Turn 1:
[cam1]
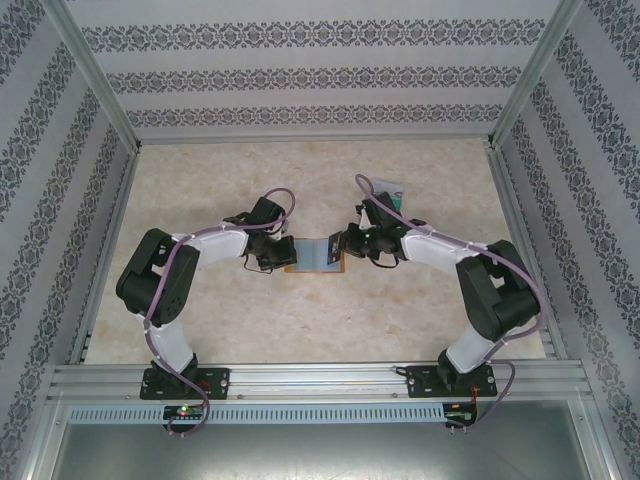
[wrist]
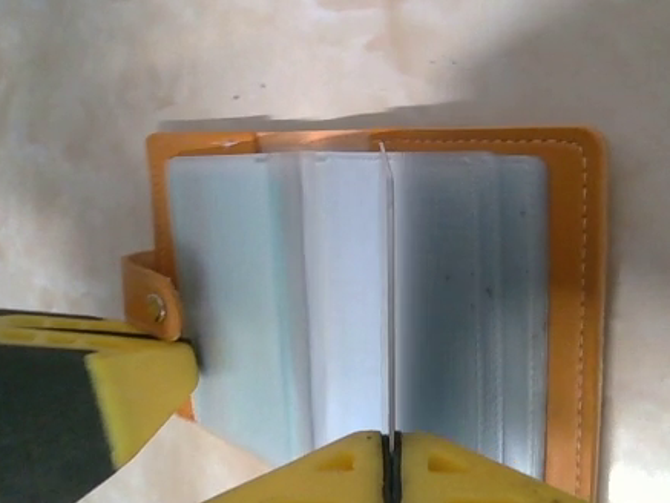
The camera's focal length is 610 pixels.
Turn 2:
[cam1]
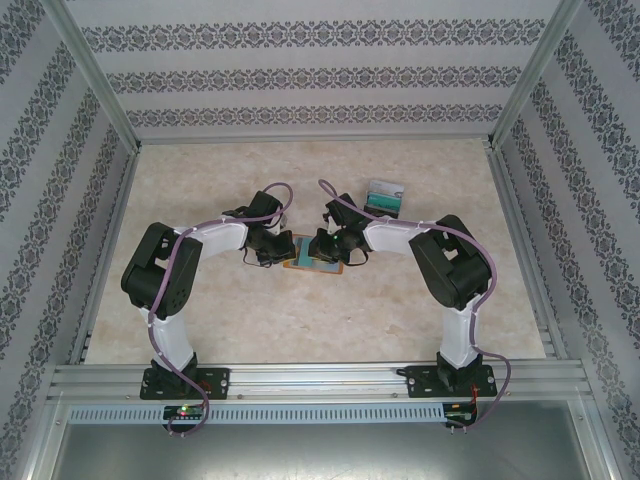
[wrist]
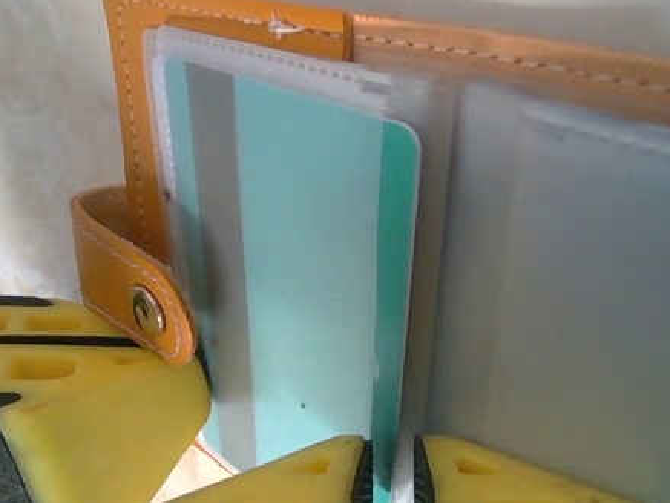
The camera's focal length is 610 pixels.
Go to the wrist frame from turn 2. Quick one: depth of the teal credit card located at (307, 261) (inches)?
~3.6 inches.
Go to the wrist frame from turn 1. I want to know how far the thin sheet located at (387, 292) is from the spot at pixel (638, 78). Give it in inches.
~2.7 inches.
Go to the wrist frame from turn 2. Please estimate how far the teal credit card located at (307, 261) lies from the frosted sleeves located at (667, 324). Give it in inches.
~2.0 inches.
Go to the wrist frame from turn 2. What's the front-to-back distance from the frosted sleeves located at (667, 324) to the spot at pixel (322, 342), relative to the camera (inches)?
~1.3 inches.
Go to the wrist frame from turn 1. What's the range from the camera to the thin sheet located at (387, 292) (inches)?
~5.5 inches.
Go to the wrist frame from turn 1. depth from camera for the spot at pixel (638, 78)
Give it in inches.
~4.3 inches.
